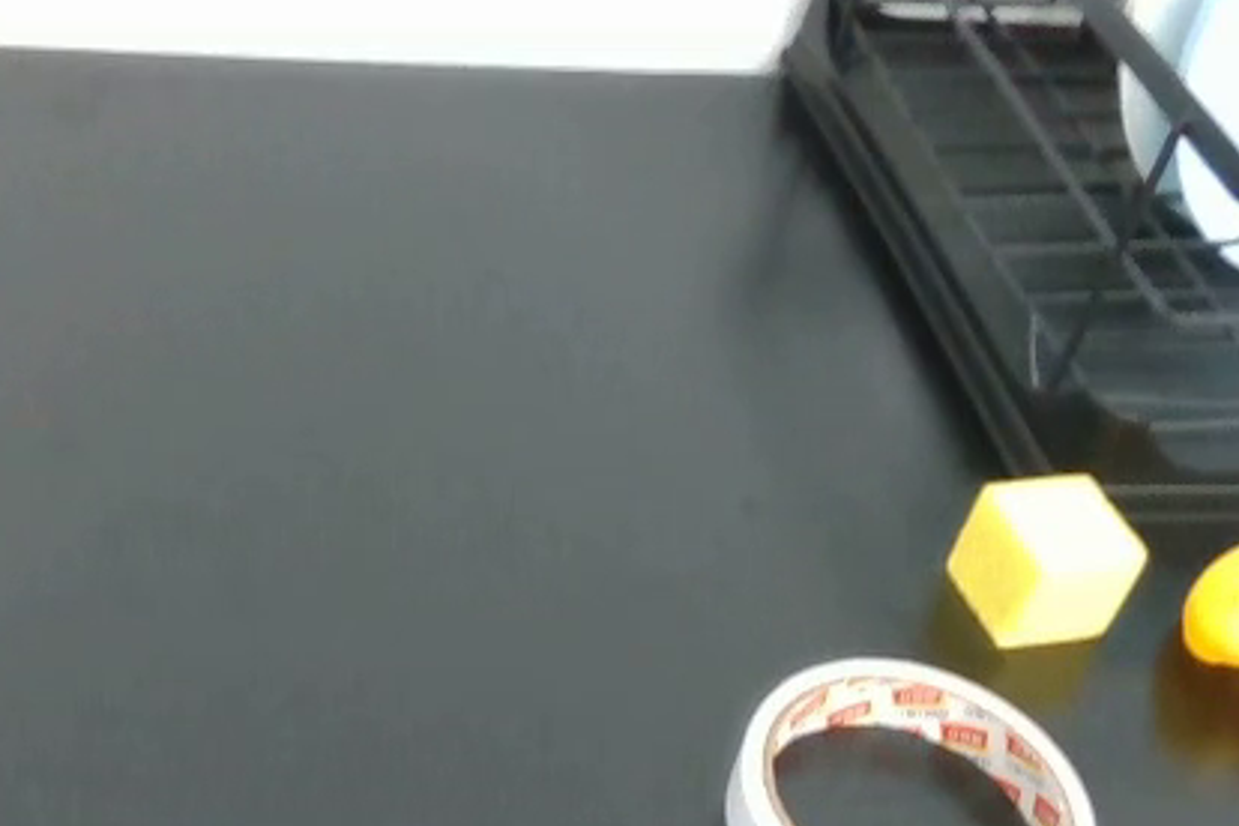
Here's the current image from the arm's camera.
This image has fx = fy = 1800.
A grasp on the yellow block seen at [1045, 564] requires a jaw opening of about 0.050 m.
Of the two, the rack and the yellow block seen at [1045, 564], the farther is the rack.
